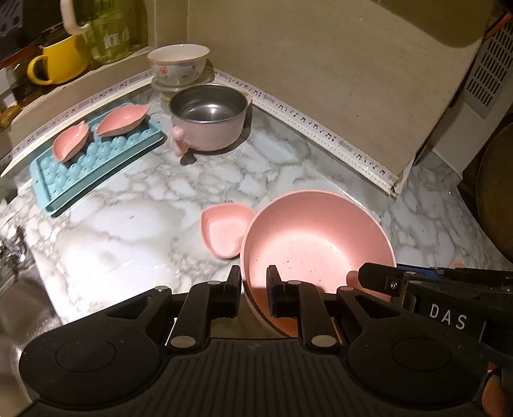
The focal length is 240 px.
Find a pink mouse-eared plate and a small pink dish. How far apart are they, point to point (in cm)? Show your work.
Pink mouse-eared plate: pixel (223, 223), depth ≈ 30.4 cm
Small pink dish: pixel (123, 119), depth ≈ 33.8 cm
Difference across the image ≈ 24.7 cm
Depth difference = 33.8 − 30.4 = 3.4 cm
Total distance = √(difference across the image² + depth difference²) = √(24.7² + 3.4²) = 24.9 cm
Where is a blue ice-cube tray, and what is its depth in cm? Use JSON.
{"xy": [59, 184], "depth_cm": 27.6}
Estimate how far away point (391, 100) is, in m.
0.24
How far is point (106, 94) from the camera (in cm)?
35.2
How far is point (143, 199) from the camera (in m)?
0.31
